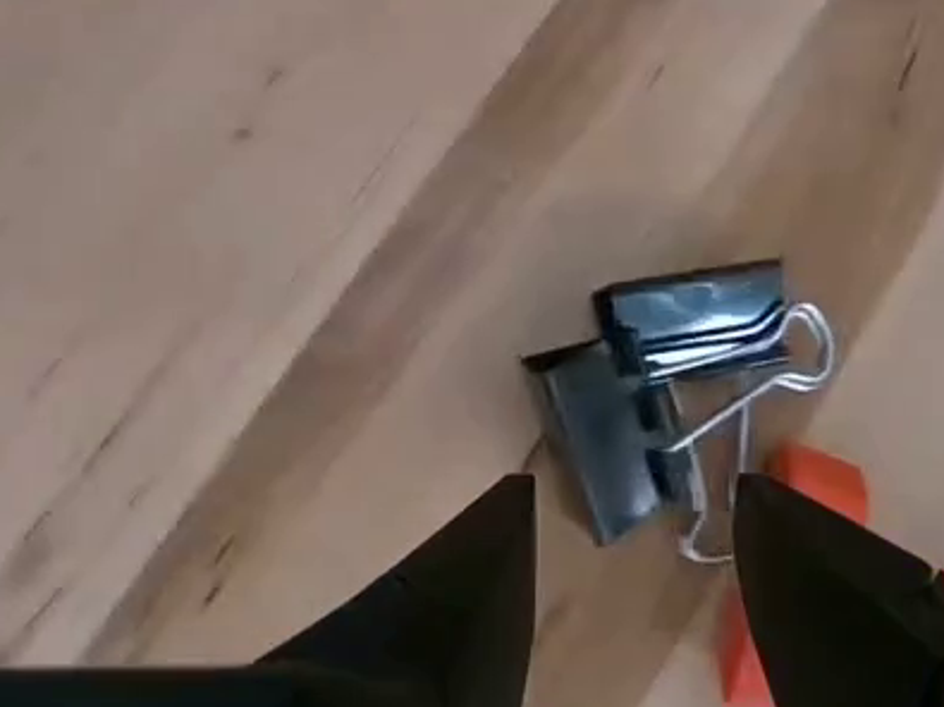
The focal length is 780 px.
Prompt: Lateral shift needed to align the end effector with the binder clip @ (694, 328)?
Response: 0.01 m to the right.

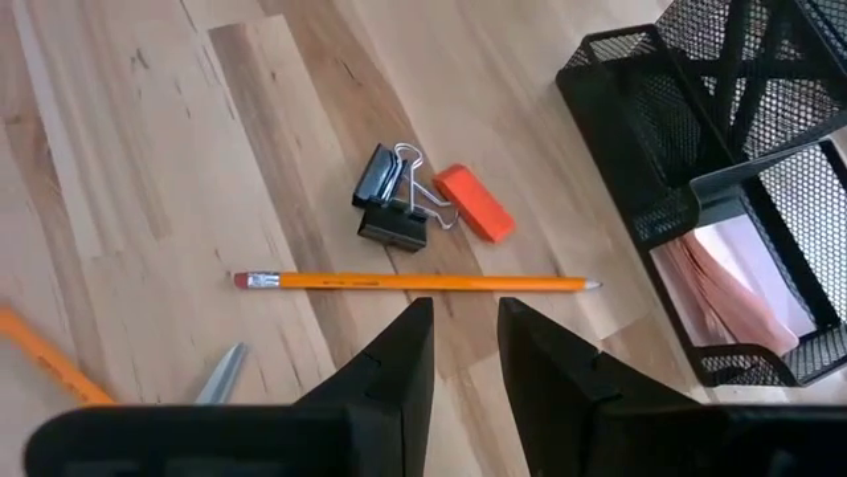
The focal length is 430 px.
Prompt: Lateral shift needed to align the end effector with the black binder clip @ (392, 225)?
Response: 0.03 m to the left.

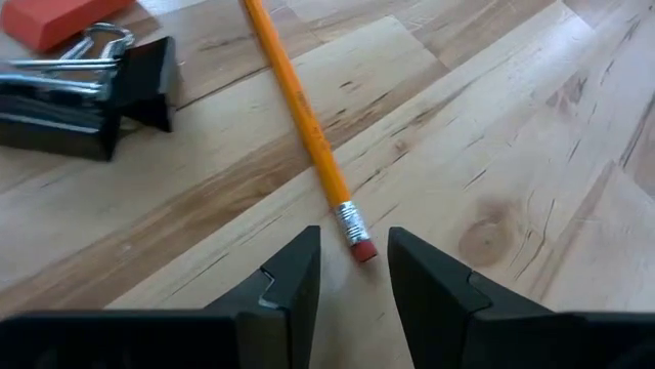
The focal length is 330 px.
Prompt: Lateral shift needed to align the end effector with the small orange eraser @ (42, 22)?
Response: 0.10 m to the left.

